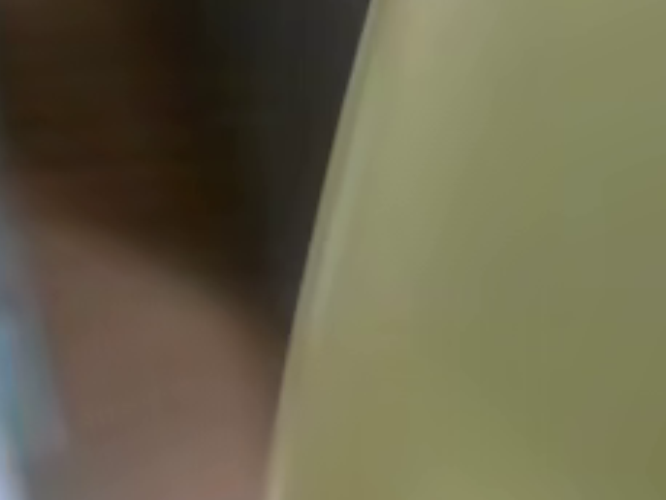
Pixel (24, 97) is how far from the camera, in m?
0.340

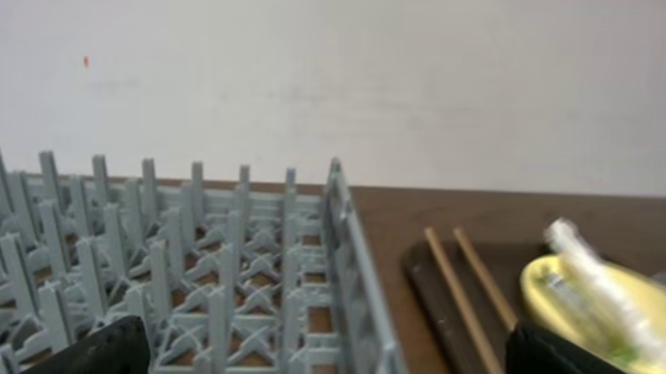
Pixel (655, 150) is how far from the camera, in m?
0.740

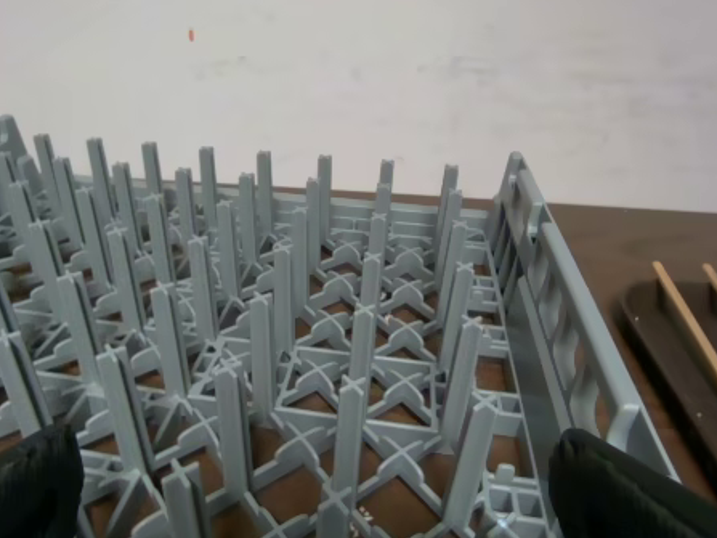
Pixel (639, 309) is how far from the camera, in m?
0.435

